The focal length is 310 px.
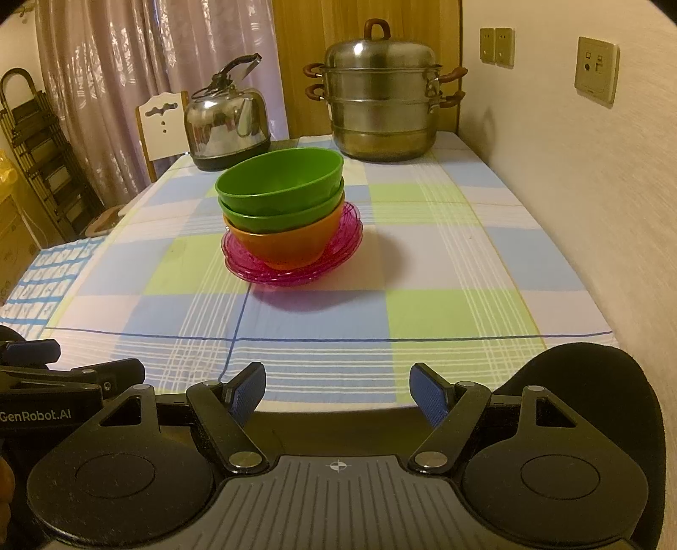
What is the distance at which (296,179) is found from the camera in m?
0.40

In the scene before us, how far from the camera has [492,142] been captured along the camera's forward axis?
60.1cm

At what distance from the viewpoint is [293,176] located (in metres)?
0.40

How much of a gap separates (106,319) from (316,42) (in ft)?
2.62

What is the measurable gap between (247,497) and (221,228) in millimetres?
523

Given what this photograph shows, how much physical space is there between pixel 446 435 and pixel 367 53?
2.175 feet

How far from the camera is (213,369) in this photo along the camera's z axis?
0.31 metres

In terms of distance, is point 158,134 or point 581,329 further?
point 158,134

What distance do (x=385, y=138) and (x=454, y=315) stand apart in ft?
1.43

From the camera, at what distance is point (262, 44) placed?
48.45 inches

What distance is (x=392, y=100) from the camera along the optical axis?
1.768ft

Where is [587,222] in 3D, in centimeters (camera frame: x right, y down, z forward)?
(34.8, -9.7, 32.8)

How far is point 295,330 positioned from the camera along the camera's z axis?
342 millimetres

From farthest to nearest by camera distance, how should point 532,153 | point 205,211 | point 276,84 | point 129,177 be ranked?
point 129,177 → point 276,84 → point 205,211 → point 532,153

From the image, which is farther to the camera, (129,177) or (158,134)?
(129,177)

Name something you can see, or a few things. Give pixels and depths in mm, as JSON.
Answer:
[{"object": "steamer pot", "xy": [379, 97], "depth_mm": 540}]

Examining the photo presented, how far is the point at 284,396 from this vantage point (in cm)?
28.4

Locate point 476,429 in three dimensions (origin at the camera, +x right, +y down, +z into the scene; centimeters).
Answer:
(3.5, 3.5, 6.9)
